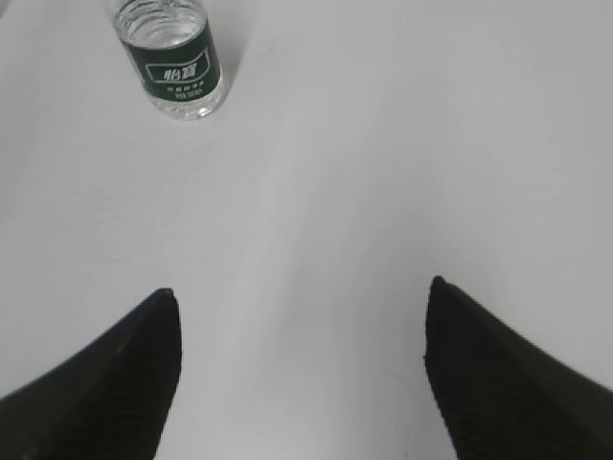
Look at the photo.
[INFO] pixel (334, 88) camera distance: 39.4 cm
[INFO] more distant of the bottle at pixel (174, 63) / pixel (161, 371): the bottle at pixel (174, 63)
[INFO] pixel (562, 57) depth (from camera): 41.1 cm
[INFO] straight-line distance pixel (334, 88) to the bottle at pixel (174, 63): 13.7 cm
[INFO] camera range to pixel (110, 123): 37.6 cm
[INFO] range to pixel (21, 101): 38.5 cm
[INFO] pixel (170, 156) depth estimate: 36.2 cm
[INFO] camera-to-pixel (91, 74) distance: 39.8 cm
